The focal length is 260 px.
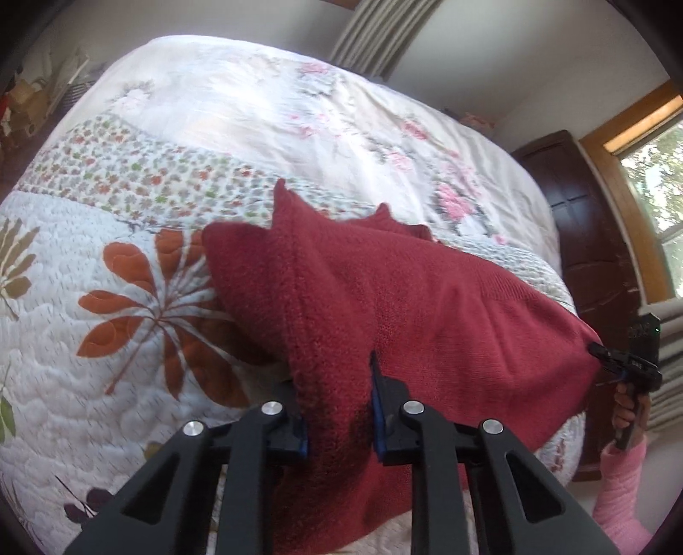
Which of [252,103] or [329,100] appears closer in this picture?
[252,103]

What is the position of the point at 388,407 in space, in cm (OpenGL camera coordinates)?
(1.6, -4.0, -8.3)

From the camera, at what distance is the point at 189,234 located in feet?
0.58

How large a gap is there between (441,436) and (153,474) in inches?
3.27

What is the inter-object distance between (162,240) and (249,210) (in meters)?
0.11

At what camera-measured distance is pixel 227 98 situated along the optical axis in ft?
1.64

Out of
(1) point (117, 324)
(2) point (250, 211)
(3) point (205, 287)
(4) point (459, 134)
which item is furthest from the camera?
(4) point (459, 134)

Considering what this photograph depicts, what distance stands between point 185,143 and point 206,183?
1.042 ft

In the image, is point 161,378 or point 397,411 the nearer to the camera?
point 397,411

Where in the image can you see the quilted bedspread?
(107, 384)

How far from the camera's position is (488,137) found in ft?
4.52

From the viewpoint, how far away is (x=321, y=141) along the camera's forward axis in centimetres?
55.4

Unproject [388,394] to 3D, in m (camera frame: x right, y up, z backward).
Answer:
(0.017, -0.038, -0.090)

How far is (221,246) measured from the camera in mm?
139

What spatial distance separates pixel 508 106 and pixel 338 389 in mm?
2140

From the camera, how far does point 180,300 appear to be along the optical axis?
14.8cm

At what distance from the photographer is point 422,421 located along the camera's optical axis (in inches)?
2.83

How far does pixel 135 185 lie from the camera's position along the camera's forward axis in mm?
186

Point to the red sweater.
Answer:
(418, 299)
